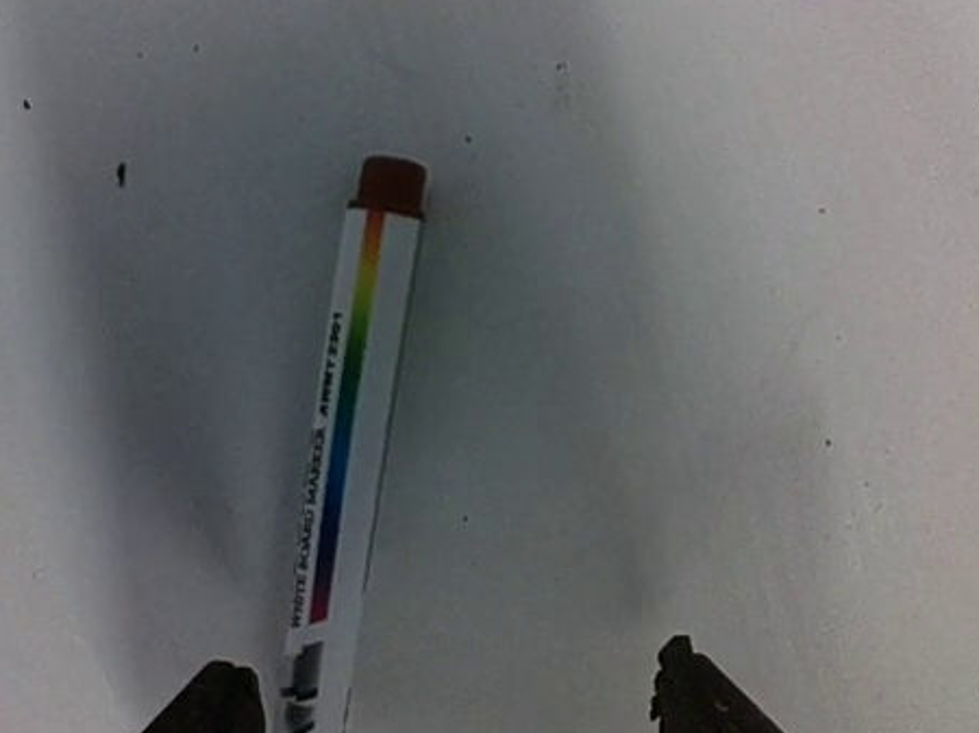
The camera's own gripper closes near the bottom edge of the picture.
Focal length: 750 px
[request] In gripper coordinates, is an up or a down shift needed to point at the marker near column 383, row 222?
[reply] Up.
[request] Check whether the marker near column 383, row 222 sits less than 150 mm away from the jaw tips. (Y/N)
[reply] Y.
